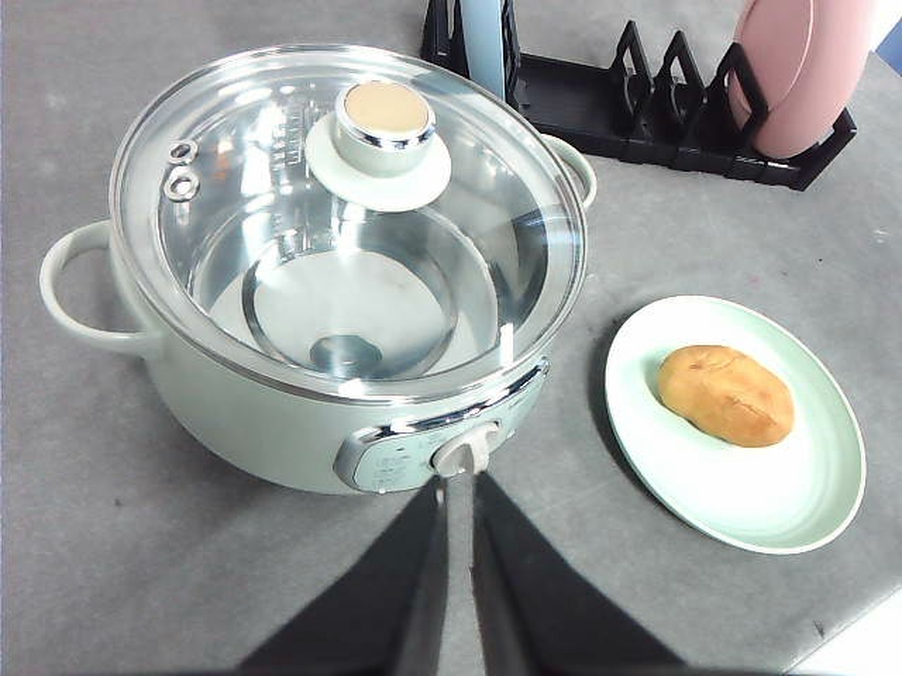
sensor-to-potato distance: 44.7 cm
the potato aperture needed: 6.2 cm
